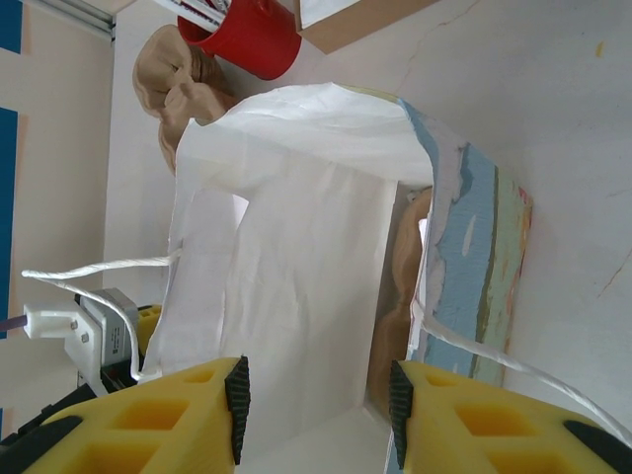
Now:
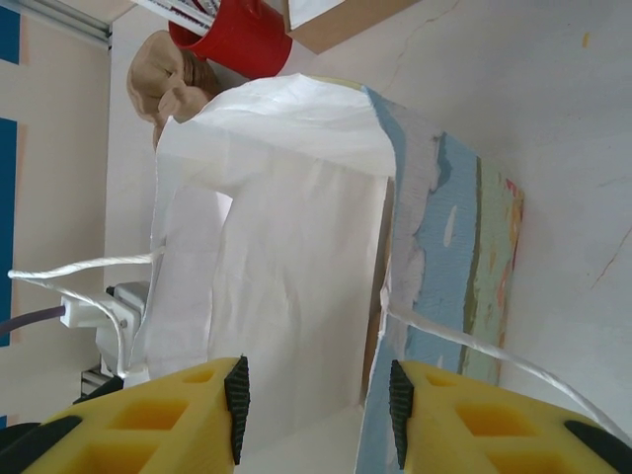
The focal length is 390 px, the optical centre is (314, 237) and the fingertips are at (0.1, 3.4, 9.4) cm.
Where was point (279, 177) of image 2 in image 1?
[294, 180]
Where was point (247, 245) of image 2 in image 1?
[260, 247]
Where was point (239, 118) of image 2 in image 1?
[260, 121]
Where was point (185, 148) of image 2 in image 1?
[204, 150]
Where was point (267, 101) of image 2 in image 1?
[293, 107]
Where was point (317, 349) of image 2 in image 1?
[324, 350]
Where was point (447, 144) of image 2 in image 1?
[470, 154]
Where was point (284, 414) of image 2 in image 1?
[291, 415]
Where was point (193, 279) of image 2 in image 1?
[207, 282]
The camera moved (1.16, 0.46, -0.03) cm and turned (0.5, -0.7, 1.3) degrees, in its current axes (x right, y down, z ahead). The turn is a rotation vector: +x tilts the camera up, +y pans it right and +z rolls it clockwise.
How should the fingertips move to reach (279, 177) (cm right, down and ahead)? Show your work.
Same point in image 1: (294, 180)
Lens distortion: small, but the shift is too small to rely on once the turn is undone
Estimated depth ≈ 26.0 cm
Right of the camera = (x − centre x) × depth ÷ focal length = (279 − 314) × 26.0 ÷ 390 = -2.3 cm
Down from the camera = (y − centre y) × depth ÷ focal length = (177 − 237) × 26.0 ÷ 390 = -4.0 cm
Offset = (right, down, depth) − fingertips = (-2.3, -4.0, 26.0) − (0.1, 3.4, 9.4) = (-2.4, -7.4, 16.6) cm
If I closed now, would that point be between the fingertips? no
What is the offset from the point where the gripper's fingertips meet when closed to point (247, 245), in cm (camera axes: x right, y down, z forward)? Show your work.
Same point in image 1: (260, 247)
Lens distortion: small
Without the rotation = (260, 247) rotated by (-0.5, 0.7, -1.3) degrees = (265, 252)
Parallax in x = 265 − 247 = 18 px
Pixels from centre = 265 − 314 = -49 px
Depth = (focal length × move right − pixels from centre × move ahead) ÷ parallax = (390 × 1.16 − (-49) × (-0.03)) ÷ 18 = (452.4 − 1.47) ÷ 18 = 450.93 ÷ 18 = 25.1 cm
Right of the camera = (x − centre x) × depth ÷ focal length = (247 − 314) × 25.1 ÷ 390 = -4.3 cm
Down from the camera = (y − centre y) × depth ÷ focal length = (245 − 237) × 25.1 ÷ 390 = 0.5 cm
Offset = (right, down, depth) − fingertips = (-4.3, 0.5, 25.1) − (0.1, 3.4, 9.4) = (-4.4, -2.9, 15.7) cm
If I closed now, would that point be between the fingertips? no
